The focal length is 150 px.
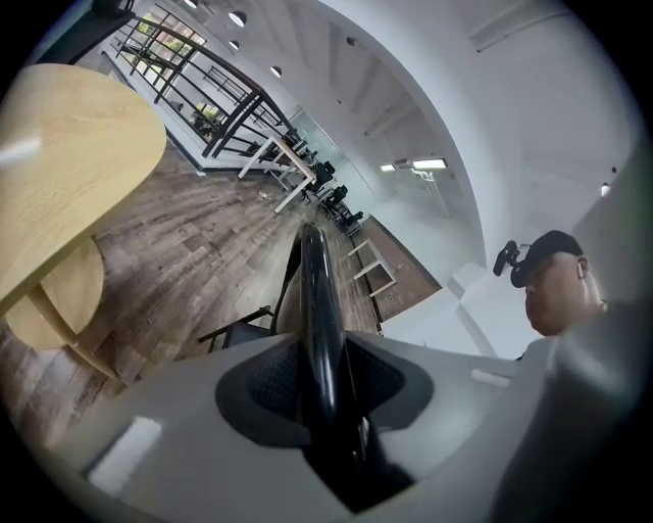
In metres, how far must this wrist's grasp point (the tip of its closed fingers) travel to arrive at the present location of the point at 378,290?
3.691

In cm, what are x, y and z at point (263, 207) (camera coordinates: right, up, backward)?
(-77.6, 65.9, -190.2)

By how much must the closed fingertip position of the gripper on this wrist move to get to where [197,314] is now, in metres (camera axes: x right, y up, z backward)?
(-0.647, -0.235, -0.521)

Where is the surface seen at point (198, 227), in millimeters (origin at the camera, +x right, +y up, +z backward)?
(-885, 217, -911)

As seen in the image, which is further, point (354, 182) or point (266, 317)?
point (354, 182)

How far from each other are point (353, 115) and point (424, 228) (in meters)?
4.134

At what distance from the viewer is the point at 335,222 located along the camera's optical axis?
18.454ft

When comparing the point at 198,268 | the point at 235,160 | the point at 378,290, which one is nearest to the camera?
the point at 198,268

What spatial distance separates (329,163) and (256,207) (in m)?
2.578

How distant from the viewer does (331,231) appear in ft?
14.172

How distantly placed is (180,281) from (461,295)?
10.489 feet

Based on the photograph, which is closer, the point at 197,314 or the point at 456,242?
the point at 197,314

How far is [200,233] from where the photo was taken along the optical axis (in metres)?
0.902

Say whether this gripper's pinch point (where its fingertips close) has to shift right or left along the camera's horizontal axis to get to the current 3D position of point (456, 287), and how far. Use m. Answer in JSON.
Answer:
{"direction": "right", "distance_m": 2.156}

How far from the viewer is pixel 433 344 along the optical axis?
189.2cm

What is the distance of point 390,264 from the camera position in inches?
150.61

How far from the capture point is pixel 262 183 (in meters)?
2.360

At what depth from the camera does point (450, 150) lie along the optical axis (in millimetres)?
1184

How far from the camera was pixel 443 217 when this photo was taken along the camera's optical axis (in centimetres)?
340.8

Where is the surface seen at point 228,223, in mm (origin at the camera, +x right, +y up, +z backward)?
(-817, 299, -1191)

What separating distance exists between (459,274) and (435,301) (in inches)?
24.26

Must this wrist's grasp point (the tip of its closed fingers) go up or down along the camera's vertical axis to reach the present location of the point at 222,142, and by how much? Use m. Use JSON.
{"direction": "up", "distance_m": 1.290}

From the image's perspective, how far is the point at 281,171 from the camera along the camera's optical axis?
3587 mm

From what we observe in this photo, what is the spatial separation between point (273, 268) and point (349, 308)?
1.355 m

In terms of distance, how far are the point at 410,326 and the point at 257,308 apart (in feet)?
8.086

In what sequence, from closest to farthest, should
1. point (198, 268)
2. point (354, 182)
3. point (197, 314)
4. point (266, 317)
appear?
point (197, 314) → point (198, 268) → point (266, 317) → point (354, 182)

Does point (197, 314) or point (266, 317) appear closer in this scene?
point (197, 314)
